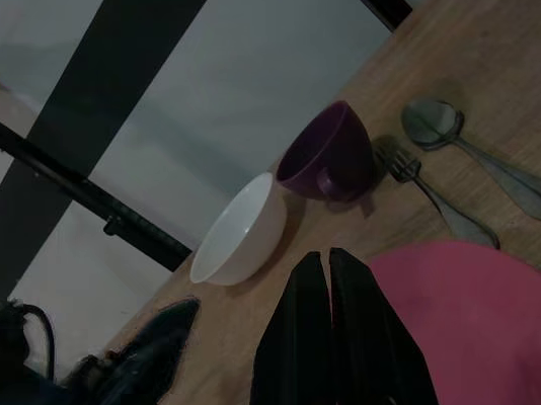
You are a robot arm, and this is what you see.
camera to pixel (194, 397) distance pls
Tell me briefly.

About 387 mm from the camera.

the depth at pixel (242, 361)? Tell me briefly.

The camera is 356 mm from pixel (242, 361).

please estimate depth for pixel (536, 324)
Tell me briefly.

It's roughly 161 mm from the lens.

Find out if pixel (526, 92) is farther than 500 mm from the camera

no

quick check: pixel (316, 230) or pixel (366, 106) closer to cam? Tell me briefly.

That would be pixel (316, 230).

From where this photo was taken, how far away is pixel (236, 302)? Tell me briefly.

Its depth is about 443 mm.

